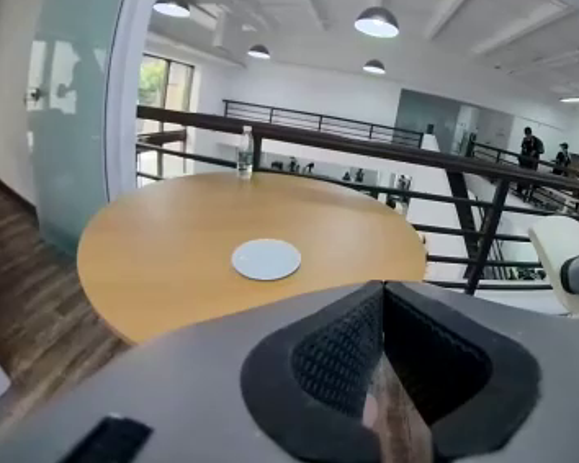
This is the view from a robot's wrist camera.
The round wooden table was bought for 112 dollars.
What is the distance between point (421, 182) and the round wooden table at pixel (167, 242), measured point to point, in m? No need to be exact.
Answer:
~4.8 meters
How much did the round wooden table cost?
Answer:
The round wooden table cost 112 dollars.
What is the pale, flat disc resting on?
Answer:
the wooden table
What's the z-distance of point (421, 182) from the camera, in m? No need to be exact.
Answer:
~4.4 meters
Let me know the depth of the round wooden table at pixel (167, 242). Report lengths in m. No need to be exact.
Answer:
~0.6 meters
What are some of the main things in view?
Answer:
table, plate, bottle, railings, hanging lamps, people
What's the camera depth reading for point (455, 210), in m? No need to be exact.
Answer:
~3.6 meters
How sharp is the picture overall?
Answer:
The picture is somewhat soft and low in detail, especially in the background.
